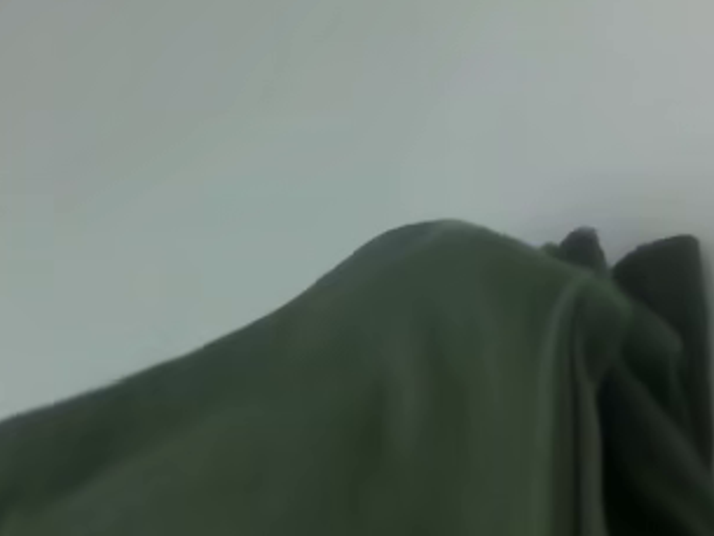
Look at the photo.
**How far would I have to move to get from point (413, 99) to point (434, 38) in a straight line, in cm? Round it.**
Estimated: 2 cm.

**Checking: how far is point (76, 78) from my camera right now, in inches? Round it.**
Estimated at 20 in.

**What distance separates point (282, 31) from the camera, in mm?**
Close to 433 mm.

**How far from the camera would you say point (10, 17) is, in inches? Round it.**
About 23 in from the camera.

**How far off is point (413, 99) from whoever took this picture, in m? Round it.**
I'd say 0.37 m.

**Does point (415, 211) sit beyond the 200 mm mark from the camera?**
yes

